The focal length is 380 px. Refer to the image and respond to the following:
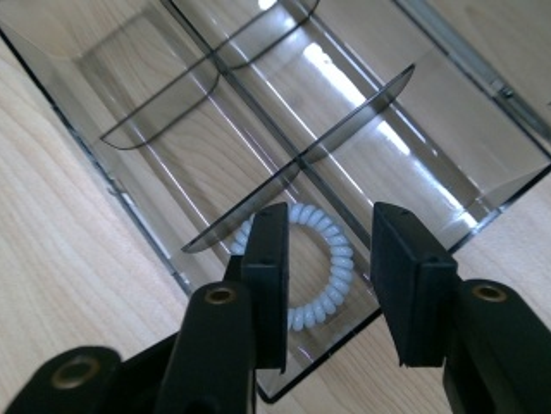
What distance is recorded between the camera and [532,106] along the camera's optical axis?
0.163 meters

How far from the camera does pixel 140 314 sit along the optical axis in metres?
0.172

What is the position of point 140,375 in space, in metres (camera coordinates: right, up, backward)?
(-0.022, -0.028, -0.063)

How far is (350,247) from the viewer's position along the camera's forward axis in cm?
16.1

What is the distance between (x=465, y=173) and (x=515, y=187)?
0.041 m

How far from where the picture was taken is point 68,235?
0.598 feet

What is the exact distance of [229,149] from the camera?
0.586 feet

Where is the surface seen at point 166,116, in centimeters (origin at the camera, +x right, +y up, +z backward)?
(-5.0, 4.2, -17.6)

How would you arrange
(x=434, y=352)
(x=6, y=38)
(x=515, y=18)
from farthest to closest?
(x=515, y=18)
(x=6, y=38)
(x=434, y=352)

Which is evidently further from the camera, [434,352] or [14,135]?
[14,135]

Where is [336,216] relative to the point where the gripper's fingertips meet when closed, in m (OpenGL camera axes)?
(0.012, 0.002, -0.056)

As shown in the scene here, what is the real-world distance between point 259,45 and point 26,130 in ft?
0.405

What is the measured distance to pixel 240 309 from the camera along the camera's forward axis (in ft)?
0.212

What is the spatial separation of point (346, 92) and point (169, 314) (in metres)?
0.131

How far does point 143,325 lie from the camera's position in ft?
0.562

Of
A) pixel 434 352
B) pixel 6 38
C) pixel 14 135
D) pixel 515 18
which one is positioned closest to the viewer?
pixel 434 352

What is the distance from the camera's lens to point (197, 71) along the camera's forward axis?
164 millimetres

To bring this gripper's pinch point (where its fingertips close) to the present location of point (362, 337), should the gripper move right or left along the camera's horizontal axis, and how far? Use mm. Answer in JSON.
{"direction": "right", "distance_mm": 22}

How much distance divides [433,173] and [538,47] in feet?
0.262

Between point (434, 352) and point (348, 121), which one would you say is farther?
point (348, 121)

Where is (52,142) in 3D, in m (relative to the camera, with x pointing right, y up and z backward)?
(-0.110, 0.032, -0.191)

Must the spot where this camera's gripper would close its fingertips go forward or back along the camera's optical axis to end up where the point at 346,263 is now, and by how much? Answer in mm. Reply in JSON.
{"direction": "forward", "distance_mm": 45}

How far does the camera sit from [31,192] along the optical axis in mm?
188

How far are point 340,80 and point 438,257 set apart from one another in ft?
0.416

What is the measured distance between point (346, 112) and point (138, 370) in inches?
5.64

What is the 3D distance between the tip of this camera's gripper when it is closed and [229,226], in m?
0.060

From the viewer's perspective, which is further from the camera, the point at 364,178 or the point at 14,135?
the point at 14,135
